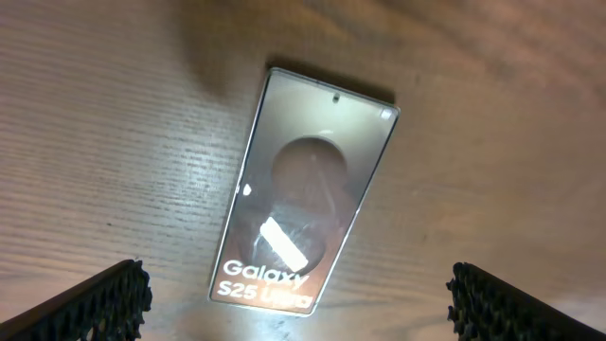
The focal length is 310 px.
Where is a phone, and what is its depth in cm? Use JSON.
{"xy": [323, 127], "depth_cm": 17.7}
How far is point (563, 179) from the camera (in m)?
0.221
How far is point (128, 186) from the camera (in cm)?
17.7
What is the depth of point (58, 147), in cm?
16.3
